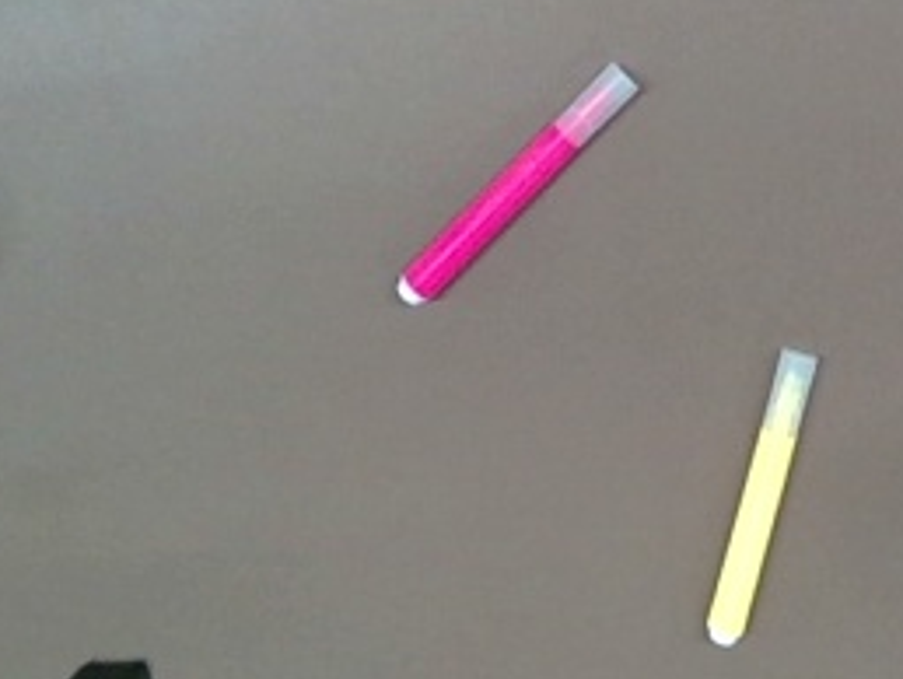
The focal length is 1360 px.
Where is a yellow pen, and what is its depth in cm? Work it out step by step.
Pixel: (792, 386)
Edge pixels: (721, 641), (802, 351)
Size in the image = √((802 - 721)² + (641 - 351)²) = 301 px
Real size ≈ 13.2 cm
Depth = focal length × real size / size in the image = 1360 × 13.2 / 301 = 59.6 cm
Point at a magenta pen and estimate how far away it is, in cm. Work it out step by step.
Pixel: (565, 134)
Edge pixels: (404, 299), (629, 74)
Size in the image = √((629 - 404)² + (299 - 74)²) = 318 px
Real size ≈ 13.4 cm
Depth = focal length × real size / size in the image = 1360 × 13.4 / 318 = 57.3 cm
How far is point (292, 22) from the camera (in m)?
0.57
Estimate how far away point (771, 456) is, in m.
0.58
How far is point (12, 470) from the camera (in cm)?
59.5
